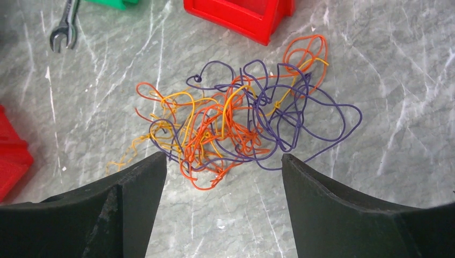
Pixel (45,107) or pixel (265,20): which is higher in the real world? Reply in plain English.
The one that's higher is pixel (265,20).
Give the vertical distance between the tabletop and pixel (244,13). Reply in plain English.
Measured up from the tabletop, pixel (244,13) is at 4.7 cm.
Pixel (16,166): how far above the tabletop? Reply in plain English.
Pixel (16,166) is 3.8 cm above the tabletop.
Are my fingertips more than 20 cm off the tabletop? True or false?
False
